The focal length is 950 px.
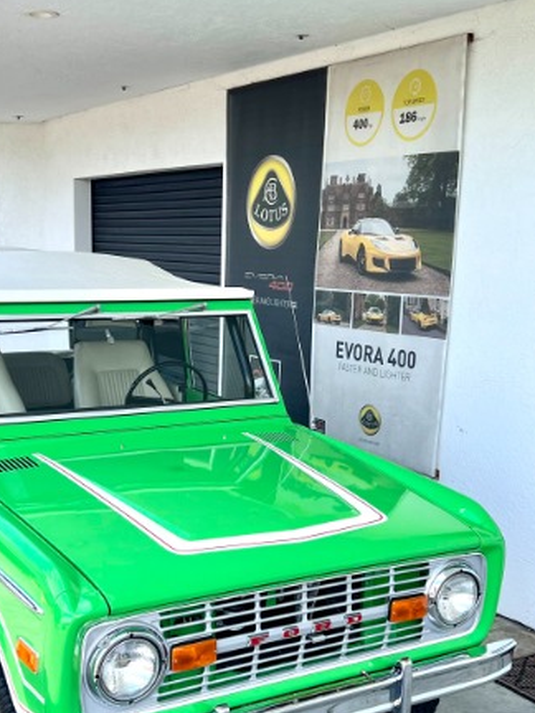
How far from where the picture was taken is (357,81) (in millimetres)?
6427

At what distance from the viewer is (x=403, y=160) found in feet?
19.9

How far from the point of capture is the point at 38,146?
11.3m

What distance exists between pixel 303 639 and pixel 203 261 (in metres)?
5.91

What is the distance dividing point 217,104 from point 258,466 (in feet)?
15.7

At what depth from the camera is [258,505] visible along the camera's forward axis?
345cm

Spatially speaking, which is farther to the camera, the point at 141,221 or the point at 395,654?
the point at 141,221

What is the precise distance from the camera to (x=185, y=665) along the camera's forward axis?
2.85 m

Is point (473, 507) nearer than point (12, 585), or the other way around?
point (12, 585)

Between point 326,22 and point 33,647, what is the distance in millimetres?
4407

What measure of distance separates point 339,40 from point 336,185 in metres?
0.91

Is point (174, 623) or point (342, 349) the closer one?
point (174, 623)

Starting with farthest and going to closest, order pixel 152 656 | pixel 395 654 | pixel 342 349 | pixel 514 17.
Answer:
pixel 342 349, pixel 514 17, pixel 395 654, pixel 152 656

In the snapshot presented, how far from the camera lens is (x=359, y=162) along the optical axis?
6.42 metres

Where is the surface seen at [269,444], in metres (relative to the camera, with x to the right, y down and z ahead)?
(0.01, 0.40, 4.29)

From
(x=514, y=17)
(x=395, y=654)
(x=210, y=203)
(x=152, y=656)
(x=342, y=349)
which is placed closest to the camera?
(x=152, y=656)

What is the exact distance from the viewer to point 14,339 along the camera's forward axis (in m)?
4.20

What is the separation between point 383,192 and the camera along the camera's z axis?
622 centimetres

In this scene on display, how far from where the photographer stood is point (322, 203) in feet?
22.2

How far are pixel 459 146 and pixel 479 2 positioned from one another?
748 mm

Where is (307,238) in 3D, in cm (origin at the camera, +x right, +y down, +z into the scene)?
(29, -84, 696)

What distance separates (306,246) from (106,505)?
3.95 m

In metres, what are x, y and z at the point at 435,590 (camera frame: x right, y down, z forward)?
(0.61, 0.84, 3.38)
